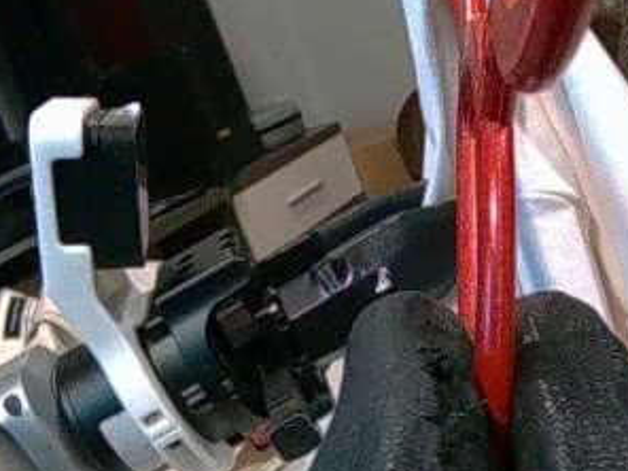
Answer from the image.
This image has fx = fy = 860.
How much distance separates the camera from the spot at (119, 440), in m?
The depth is 0.283 m.

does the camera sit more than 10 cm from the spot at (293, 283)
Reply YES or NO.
YES

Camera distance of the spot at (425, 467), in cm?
Close to 6.2 cm.

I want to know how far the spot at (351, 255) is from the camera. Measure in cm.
It's 26.4 cm away.

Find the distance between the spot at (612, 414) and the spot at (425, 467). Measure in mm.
Roughly 16 mm in a straight line.

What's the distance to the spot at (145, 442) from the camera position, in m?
0.280 m, roughly.

